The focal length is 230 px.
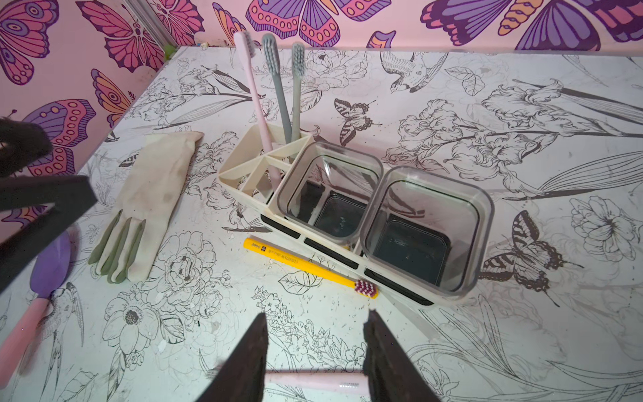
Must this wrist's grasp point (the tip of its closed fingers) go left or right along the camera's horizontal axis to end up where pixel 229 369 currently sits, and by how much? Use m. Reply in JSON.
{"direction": "left", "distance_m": 0.026}

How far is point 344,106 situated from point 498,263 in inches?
11.28

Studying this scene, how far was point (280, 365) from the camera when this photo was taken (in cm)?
24.0

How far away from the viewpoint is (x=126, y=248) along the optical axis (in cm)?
33.4

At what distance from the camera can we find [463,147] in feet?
0.979

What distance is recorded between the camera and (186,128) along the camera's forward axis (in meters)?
0.444

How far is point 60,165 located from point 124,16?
35.9 cm

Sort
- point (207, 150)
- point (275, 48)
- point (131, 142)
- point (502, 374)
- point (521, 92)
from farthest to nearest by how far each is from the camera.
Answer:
point (131, 142) → point (207, 150) → point (521, 92) → point (502, 374) → point (275, 48)

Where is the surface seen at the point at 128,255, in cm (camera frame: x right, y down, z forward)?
(-27.2, 8.0, 32.8)

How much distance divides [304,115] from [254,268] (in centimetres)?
24.5

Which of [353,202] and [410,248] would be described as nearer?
[410,248]

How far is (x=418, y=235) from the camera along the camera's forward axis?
0.816ft

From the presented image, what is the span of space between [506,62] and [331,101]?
26.7 cm

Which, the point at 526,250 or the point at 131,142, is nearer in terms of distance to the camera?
the point at 526,250

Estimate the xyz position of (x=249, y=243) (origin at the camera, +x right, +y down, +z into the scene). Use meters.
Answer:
(-0.087, 0.057, 0.298)

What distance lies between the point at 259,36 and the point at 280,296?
53.2 cm

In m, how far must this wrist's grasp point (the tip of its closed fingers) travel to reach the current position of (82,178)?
0.124

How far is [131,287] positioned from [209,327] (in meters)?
0.144

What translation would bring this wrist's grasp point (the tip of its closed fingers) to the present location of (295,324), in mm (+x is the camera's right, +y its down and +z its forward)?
(-23, 83, 158)

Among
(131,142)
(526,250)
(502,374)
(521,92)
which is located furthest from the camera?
(131,142)

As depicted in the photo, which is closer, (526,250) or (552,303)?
(552,303)

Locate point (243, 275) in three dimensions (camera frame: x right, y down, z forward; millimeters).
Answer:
(-92, 94, 291)

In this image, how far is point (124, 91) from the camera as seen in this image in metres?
0.579

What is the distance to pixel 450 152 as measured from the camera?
299 millimetres

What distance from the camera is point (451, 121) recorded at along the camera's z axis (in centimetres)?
31.8

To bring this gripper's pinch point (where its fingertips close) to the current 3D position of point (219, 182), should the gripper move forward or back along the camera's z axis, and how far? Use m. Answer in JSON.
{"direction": "forward", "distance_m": 0.118}

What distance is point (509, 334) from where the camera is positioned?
20.9cm
